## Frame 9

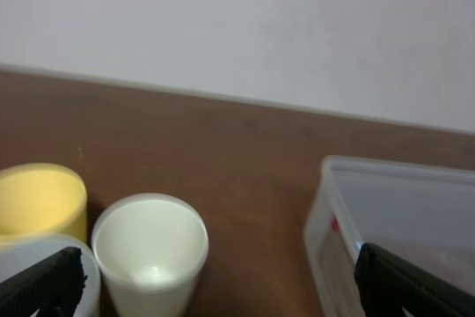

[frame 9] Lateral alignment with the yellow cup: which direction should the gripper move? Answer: left
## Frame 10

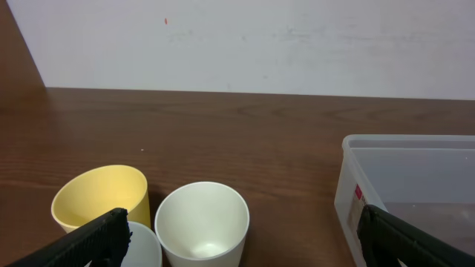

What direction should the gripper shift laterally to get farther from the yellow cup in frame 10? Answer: right
